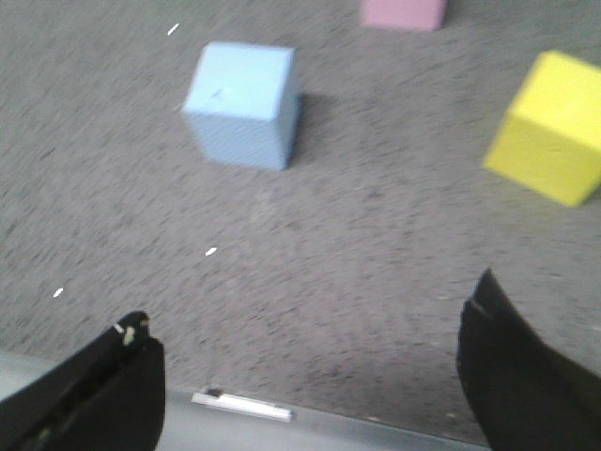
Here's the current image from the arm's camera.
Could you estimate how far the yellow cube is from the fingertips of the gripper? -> 233 millimetres.
